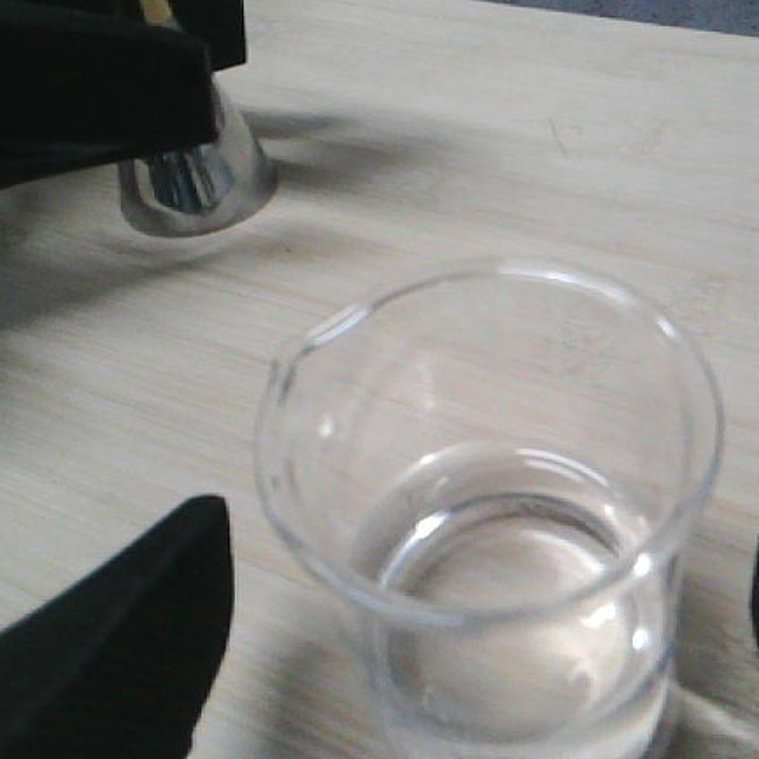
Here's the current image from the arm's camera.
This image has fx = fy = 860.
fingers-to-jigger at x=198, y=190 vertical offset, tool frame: 2.6 cm up
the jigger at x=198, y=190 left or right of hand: Left
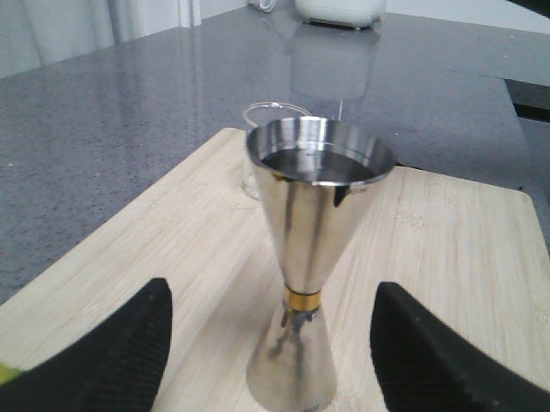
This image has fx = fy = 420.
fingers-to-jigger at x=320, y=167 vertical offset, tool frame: 2.8 cm up
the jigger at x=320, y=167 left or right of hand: Right
